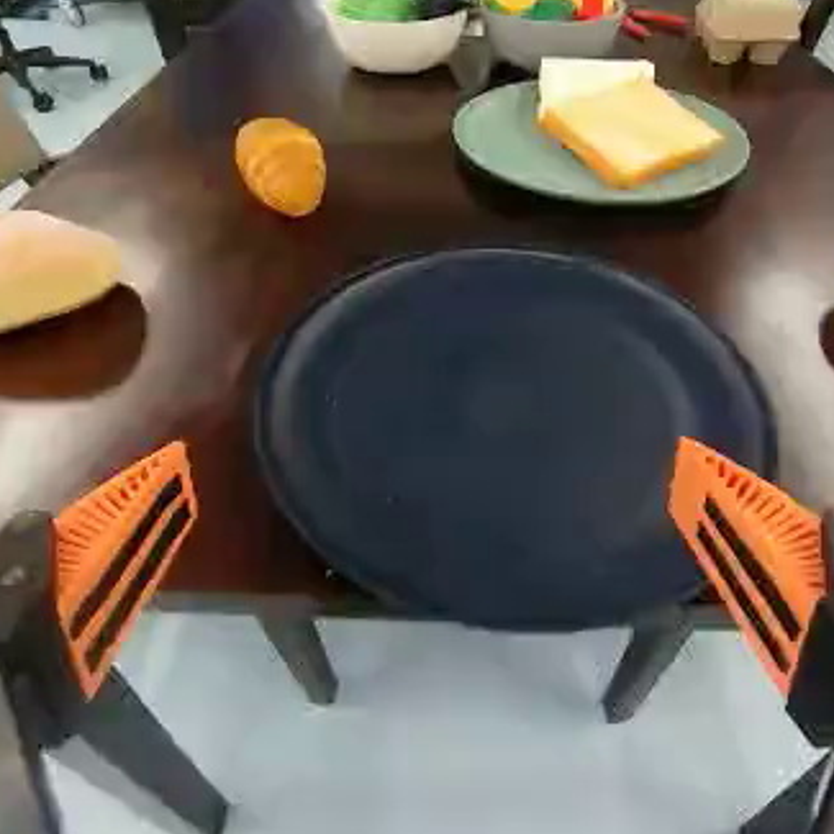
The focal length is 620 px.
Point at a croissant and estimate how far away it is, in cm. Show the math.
Position in the image: (283, 165)
Edges: (237, 168), (324, 168)
Size in pixels = 324 - 237 = 87 px
True size ≈ 6.8 cm
Depth = focal length · true size / size in pixels = 620 · 6.8 / 87 = 48.5 cm
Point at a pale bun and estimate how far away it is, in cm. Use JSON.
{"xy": [16, 275], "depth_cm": 34.4}
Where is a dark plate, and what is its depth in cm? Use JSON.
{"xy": [511, 429], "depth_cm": 31.0}
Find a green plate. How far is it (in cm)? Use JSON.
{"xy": [704, 175], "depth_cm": 49.6}
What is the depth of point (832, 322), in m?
0.38
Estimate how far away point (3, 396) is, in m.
0.33
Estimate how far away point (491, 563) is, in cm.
25.2
